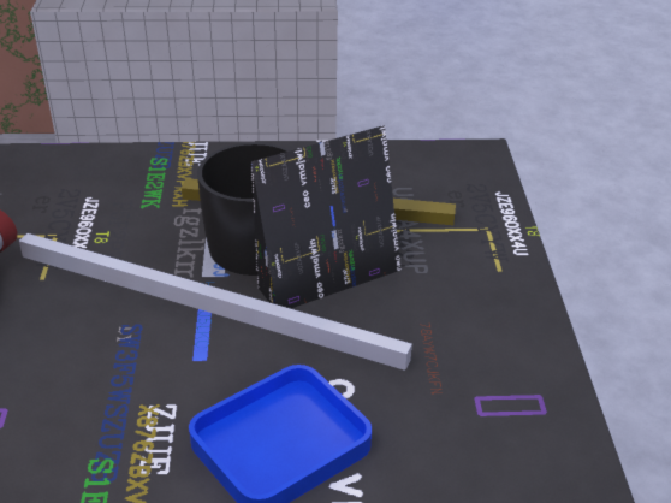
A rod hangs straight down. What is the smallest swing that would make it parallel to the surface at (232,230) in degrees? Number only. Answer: 2
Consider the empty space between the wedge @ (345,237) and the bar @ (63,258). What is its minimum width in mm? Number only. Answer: 8
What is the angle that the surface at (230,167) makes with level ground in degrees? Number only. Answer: 89
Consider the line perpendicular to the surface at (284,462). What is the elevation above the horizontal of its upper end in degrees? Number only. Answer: 90
